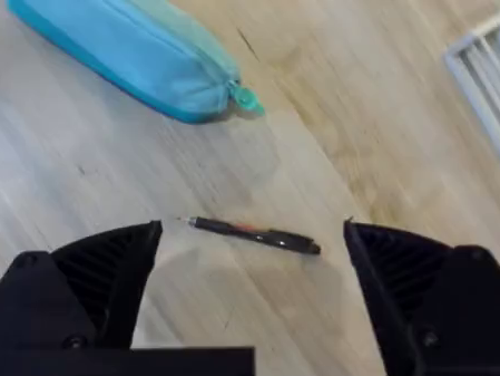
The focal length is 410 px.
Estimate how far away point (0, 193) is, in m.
0.378
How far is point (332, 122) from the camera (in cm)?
43.1
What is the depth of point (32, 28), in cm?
39.3
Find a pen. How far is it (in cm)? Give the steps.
Location: (254, 235)
Opposite edges: (189, 217), (320, 248)
Span in the image = √((320 - 189)² + (248 - 217)²) = 135 px
True span ≈ 13.3 cm
Depth = focal length × true span / span in the image = 410 × 13.3 / 135 = 40.4 cm
